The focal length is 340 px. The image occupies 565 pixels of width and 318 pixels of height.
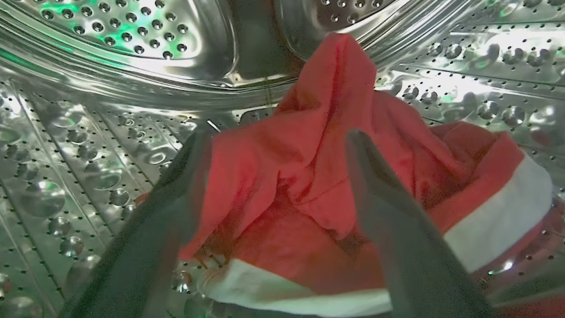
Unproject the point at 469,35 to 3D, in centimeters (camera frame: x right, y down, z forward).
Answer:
(16.6, -11.0, 29.3)

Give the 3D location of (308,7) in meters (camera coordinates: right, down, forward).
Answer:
(0.025, -0.144, 0.312)

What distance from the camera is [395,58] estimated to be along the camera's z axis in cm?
33.4

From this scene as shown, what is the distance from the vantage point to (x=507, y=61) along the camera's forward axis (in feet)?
0.866

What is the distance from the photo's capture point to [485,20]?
28.4 centimetres

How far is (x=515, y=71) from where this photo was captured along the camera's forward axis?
258mm

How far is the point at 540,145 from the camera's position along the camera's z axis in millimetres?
226

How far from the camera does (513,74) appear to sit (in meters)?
0.258

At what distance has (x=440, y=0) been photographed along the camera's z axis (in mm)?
303

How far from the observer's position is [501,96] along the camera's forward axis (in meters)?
0.258

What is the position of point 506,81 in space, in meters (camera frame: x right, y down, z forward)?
(0.176, -0.060, 0.260)

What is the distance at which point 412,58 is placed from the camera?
0.322 metres
